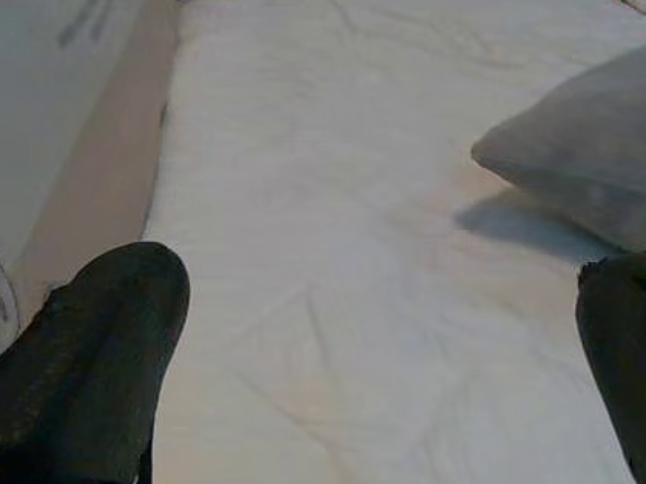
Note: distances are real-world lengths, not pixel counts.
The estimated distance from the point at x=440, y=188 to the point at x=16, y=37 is 32.3 cm.
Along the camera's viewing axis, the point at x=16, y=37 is 40.2 cm out.
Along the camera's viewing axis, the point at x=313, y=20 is 84.0 cm out.
